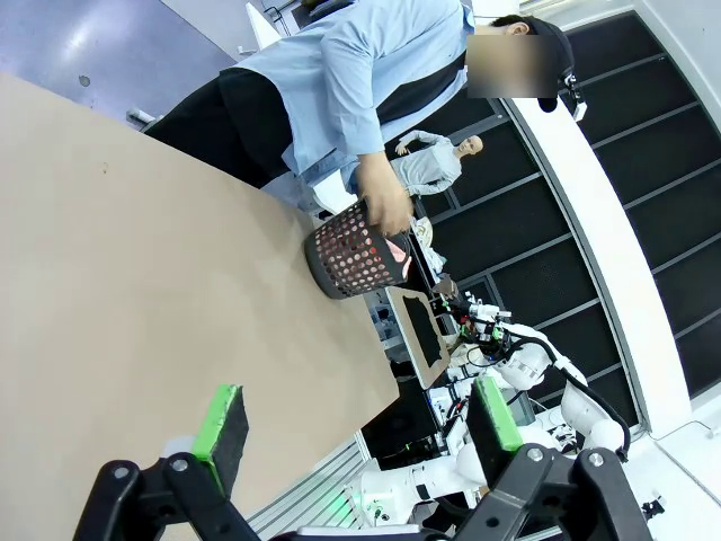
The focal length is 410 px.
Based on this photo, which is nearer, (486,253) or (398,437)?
(398,437)

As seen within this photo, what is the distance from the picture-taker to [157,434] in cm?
39.9

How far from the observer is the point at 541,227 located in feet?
15.64

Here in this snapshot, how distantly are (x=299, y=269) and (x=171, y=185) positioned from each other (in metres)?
0.40

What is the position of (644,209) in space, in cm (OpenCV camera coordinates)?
(336.2, -79.8, 396.2)

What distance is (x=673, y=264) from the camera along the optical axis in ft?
12.42

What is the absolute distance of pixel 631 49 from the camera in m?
4.00

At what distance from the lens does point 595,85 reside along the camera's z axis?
422.2 centimetres

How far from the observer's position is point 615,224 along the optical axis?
162.63 inches

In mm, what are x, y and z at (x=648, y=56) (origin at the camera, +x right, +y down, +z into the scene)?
(3844, -2929, 3896)

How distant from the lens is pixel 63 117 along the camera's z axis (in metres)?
0.41

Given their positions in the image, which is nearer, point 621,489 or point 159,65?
point 621,489

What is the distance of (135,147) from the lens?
0.55m

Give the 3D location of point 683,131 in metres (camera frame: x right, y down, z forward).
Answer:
(4.053, -1.822, 3.736)

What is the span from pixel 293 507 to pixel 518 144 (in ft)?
17.17

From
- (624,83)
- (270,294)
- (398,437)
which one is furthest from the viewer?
(624,83)

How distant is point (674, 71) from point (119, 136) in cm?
609.1

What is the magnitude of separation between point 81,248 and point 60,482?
0.859 ft

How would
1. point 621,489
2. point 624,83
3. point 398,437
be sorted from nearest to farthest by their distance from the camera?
1. point 621,489
2. point 398,437
3. point 624,83

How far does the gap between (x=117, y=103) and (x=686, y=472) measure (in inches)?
208.19

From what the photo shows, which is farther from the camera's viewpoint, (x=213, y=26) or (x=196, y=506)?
(x=213, y=26)

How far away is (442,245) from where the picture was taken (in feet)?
17.30

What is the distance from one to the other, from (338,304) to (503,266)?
13.975 feet
